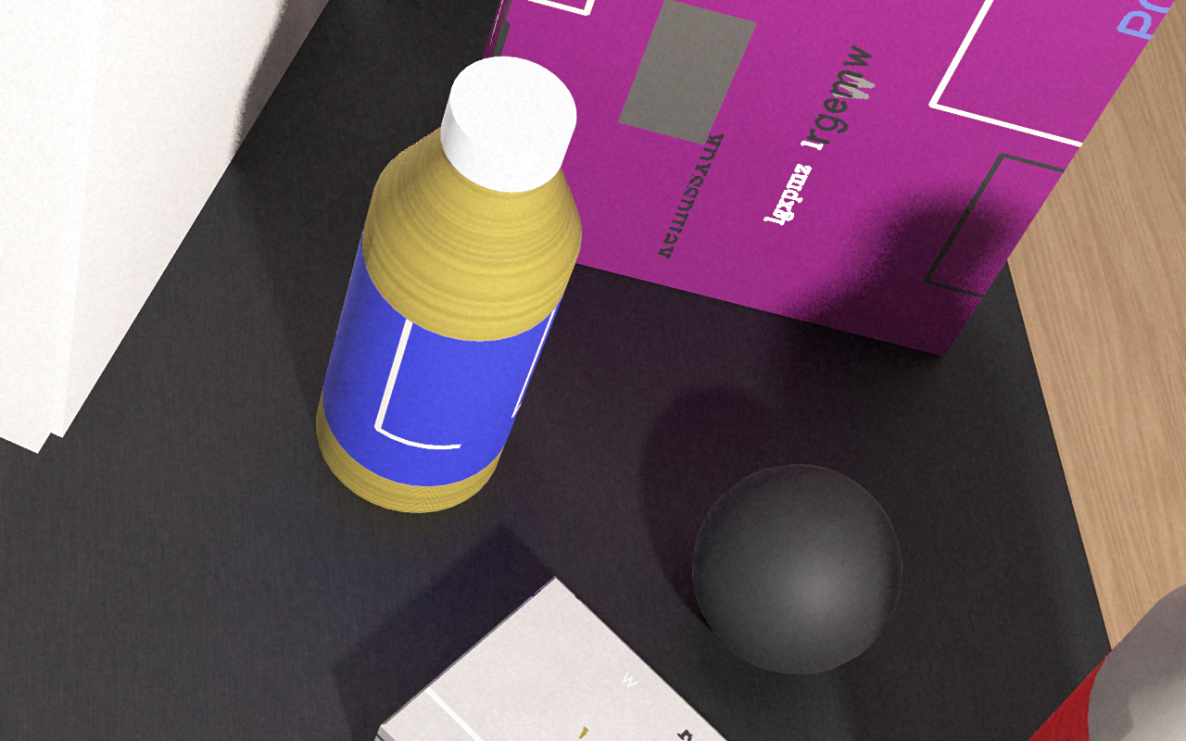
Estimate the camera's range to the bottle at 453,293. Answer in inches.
Roughly 22.5 inches.
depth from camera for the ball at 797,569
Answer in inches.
Roughly 24.2 inches.
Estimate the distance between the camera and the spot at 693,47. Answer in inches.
Roughly 24.9 inches.
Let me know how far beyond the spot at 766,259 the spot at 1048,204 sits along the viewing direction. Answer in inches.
Roughly 44.2 inches.
